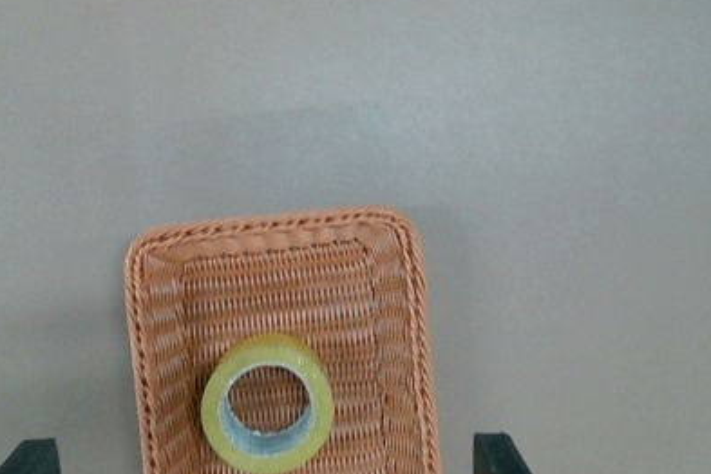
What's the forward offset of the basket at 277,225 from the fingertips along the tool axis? Approximately 16.6 inches.
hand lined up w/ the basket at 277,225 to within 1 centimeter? No.
